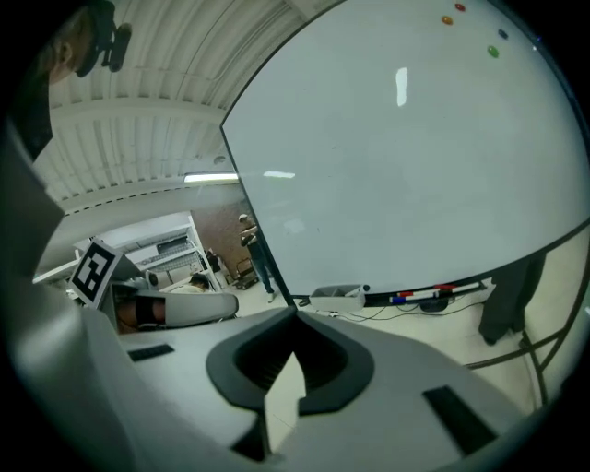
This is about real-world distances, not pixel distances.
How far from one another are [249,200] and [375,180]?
0.480 m

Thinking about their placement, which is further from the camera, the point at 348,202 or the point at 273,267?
the point at 273,267

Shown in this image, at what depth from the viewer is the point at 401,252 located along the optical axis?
0.939ft

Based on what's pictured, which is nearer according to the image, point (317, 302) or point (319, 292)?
point (317, 302)

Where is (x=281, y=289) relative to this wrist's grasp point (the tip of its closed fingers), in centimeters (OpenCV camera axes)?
(-5.2, 19.1, 49.5)

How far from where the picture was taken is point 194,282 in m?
1.320

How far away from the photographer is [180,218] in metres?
3.913

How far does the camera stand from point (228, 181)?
3377 mm

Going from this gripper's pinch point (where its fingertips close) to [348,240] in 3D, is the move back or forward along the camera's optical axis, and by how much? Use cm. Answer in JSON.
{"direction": "forward", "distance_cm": 25.6}

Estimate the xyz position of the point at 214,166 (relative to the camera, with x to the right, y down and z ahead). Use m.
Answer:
(-1.714, -1.459, 2.561)

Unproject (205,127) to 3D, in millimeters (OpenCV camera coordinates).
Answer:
(-1324, -1584, 1547)

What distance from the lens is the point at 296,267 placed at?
518mm

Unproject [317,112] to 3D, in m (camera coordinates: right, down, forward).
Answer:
(0.061, -0.329, 0.300)

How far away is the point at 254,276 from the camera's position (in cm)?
413.7

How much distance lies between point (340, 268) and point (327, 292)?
110mm

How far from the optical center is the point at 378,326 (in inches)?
41.54

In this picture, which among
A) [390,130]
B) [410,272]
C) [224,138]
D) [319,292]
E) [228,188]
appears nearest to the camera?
[390,130]

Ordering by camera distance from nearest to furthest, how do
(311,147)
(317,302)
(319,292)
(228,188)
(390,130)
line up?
1. (390,130)
2. (311,147)
3. (317,302)
4. (319,292)
5. (228,188)

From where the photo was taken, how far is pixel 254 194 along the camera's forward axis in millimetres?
543

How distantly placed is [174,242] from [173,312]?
13.004ft

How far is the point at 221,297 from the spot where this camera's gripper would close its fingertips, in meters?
0.079

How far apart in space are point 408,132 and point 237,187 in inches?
165.82

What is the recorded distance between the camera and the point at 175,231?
2.115 metres

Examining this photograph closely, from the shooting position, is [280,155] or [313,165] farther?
[280,155]

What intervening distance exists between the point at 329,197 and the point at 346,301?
28.7cm

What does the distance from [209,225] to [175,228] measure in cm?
308.4

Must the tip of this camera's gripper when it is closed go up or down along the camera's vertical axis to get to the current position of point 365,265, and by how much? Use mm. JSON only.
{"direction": "down", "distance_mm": 32}
